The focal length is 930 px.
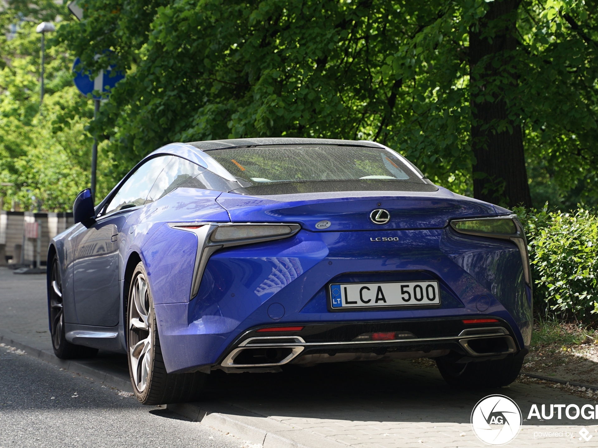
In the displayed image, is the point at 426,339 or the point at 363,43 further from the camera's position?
the point at 363,43

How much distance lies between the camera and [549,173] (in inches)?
980

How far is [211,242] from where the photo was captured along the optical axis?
15.0 feet

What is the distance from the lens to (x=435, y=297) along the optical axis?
184 inches

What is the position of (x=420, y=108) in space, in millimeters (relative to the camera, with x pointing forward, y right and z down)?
(10503, 1368, -1302)

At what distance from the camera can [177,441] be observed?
4.57 m

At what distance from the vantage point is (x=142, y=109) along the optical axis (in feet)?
38.6

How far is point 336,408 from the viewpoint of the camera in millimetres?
5060

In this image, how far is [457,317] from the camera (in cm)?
469

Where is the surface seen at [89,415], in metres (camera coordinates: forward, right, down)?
(5.29, -1.20, 1.10)

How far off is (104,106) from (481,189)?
17.4 feet

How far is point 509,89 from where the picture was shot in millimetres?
9754

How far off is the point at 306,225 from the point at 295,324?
485 millimetres

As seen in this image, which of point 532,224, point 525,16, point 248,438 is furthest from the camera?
point 525,16

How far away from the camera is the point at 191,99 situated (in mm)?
12147

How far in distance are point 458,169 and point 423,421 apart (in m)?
5.55

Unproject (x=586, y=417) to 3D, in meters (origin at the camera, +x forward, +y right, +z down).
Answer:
(4.77, 1.46, 0.98)

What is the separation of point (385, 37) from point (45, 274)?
11626 mm

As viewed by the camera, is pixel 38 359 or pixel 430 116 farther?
pixel 430 116

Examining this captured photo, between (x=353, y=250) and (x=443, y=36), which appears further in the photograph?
(x=443, y=36)

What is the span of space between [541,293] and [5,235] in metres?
18.9

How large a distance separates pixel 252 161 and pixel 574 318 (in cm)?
315

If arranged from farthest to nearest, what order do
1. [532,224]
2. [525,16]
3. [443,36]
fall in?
[525,16]
[443,36]
[532,224]
